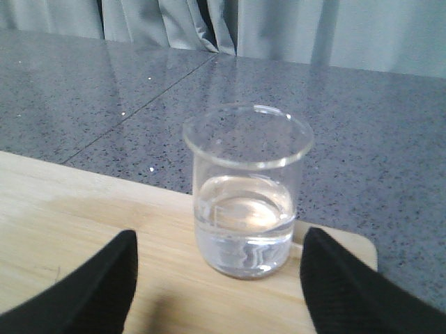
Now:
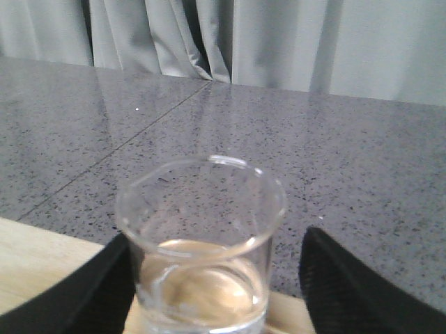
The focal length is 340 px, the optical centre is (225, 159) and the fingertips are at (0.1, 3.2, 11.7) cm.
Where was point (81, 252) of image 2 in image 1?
[119, 186]
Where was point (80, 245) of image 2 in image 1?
[117, 182]
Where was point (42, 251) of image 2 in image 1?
[86, 185]
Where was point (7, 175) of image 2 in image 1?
[40, 132]
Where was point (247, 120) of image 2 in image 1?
[252, 89]
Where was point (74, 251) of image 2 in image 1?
[112, 185]
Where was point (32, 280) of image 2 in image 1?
[82, 205]
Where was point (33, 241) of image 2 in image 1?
[77, 179]
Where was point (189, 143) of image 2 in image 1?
[200, 108]
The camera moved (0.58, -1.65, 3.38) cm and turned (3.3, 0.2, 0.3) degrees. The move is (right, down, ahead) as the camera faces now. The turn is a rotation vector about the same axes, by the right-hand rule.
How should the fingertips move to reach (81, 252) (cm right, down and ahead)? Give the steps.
In image 1: (119, 186)
Lens distortion: small
Corrected for the turn = (119, 186) rotated by (-3.3, -0.2, -0.3) degrees = (117, 206)
Parallax in y = 206 - 252 = -46 px
Pixels from centre = 206 - 159 = 47 px
Depth = (focal length · move down - pixels from centre · move ahead) / parallax = (340 · (-1.65) - 47 · 3.38) / (-46) = (-561 - 158.86) / (-46) = -719.86 / (-46) = 15.6 cm
Right of the camera = (x - centre x) · depth / focal length = (81 - 225) · 15.6 / 340 = -6.6 cm
Down from the camera = (y - centre y) · depth / focal length = (252 - 159) · 15.6 / 340 = 4.3 cm
Offset = (right, down, depth) - fingertips = (-6.6, 4.3, 15.6) - (0.1, 3.2, 11.7) = (-6.7, 1.1, 3.9) cm
Between the fingers? no
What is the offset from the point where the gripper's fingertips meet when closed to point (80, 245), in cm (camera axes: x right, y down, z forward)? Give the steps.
In image 1: (117, 182)
Lens distortion: small
Corrected for the turn = (117, 182) rotated by (-3.3, -0.2, -0.3) degrees = (115, 202)
Parallax in y = 202 - 245 = -43 px
Pixels from centre = 202 - 159 = 43 px
Depth = (focal length · move down - pixels from centre · move ahead) / parallax = (340 · (-1.65) - 43 · 3.38) / (-43) = (-561 - 145.34) / (-43) = -706.34 / (-43) = 16.4 cm
Right of the camera = (x - centre x) · depth / focal length = (80 - 225) · 16.4 / 340 = -7.0 cm
Down from the camera = (y - centre y) · depth / focal length = (245 - 159) · 16.4 / 340 = 4.1 cm
Offset = (right, down, depth) - fingertips = (-7.0, 4.1, 16.4) - (0.1, 3.2, 11.7) = (-7.1, 0.9, 4.7) cm
Between the fingers? no
